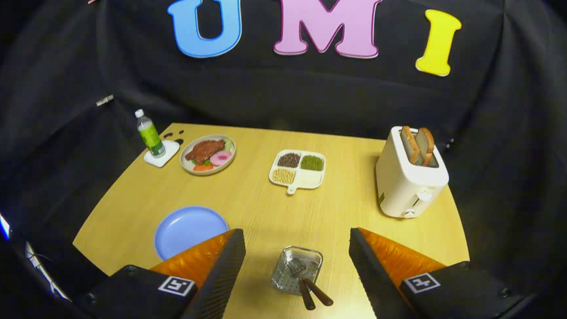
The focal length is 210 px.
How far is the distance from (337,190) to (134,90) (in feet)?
3.547

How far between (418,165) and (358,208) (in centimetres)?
20.6

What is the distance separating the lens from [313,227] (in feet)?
1.594

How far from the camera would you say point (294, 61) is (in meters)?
0.666

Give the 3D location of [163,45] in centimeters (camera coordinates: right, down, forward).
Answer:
(-52.3, -54.4, 67.8)

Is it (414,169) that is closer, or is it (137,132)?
(414,169)

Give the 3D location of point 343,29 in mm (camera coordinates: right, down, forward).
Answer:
(183, -478, 543)

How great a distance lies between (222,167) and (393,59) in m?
0.703

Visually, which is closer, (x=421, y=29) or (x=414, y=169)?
(x=414, y=169)

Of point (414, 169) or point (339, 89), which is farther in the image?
point (339, 89)

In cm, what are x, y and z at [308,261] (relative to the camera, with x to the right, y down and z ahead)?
(4.4, 22.5, 36.4)

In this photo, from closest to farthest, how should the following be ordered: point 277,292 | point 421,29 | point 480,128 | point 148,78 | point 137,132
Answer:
1. point 277,292
2. point 421,29
3. point 480,128
4. point 148,78
5. point 137,132

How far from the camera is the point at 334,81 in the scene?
690mm

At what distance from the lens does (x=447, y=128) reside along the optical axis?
68.7 centimetres

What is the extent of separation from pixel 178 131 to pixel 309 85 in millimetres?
638

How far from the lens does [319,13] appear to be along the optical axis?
0.517m

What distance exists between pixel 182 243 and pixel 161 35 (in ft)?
2.920

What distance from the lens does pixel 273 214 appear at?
52.9 centimetres

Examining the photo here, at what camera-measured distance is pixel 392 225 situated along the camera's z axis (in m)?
0.461

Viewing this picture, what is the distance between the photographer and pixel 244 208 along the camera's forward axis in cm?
54.9

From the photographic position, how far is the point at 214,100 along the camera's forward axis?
850mm

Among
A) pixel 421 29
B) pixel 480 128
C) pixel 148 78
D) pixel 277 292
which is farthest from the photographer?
pixel 148 78
